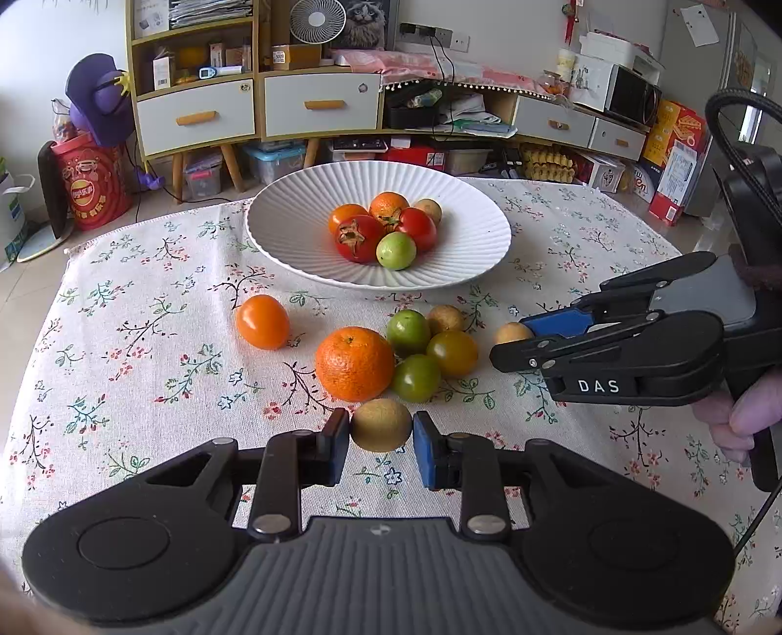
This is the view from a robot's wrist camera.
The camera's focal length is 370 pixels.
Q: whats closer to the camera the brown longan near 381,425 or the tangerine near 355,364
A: the brown longan
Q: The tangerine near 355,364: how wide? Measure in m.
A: approximately 0.041 metres
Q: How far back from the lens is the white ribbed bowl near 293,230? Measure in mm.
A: approximately 272 millimetres
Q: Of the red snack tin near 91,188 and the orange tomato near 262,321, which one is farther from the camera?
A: the red snack tin
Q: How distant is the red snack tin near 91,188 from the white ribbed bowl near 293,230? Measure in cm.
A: approximately 109.2 centimetres
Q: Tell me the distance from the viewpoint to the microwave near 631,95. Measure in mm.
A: approximately 1088 millimetres
